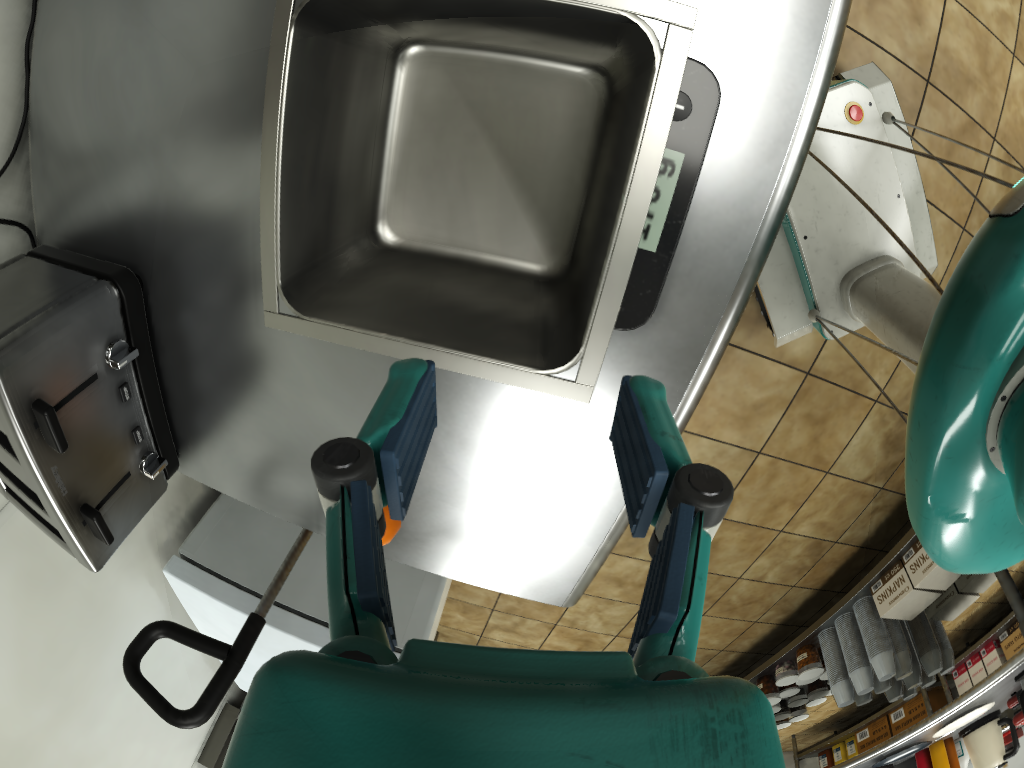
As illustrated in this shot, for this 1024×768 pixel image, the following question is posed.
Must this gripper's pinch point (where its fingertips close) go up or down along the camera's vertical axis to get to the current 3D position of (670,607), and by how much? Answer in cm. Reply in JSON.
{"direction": "down", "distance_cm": 2.8}

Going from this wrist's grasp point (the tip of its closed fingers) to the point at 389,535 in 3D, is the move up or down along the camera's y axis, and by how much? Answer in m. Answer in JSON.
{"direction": "down", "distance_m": 0.134}

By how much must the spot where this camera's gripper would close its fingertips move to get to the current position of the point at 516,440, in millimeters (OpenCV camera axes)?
(0, 33, 227)

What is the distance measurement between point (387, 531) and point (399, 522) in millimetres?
18

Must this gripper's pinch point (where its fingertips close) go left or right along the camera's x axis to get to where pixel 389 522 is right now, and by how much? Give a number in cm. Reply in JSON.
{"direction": "left", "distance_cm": 12.0}

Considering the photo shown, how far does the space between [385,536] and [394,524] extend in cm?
1.5

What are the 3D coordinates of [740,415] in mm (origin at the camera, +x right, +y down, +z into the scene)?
(674, 93, 1267)

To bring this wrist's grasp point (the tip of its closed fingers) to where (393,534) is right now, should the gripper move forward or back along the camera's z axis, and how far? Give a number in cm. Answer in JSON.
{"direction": "forward", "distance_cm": 29.3}

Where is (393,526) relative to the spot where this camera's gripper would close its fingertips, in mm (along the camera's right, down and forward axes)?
(-117, 125, 289)

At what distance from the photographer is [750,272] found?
10.51 inches

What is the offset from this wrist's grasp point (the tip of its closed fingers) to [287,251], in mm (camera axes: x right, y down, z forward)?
(-107, -72, 56)

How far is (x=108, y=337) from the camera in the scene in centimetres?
30.3

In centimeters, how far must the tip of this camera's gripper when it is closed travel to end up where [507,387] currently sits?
20.3

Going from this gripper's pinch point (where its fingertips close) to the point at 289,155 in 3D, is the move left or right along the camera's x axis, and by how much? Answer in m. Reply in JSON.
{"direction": "left", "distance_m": 0.099}

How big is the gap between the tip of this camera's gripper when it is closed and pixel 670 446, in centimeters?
4.4

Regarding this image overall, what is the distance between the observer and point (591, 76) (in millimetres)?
206

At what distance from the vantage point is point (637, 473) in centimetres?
11.4

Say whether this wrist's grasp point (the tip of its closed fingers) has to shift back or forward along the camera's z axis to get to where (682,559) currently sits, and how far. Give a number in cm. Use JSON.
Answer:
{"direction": "back", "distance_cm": 5.5}

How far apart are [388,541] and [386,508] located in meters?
0.04

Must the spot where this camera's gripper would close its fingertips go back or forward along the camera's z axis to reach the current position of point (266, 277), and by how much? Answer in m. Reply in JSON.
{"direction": "forward", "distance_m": 0.057}
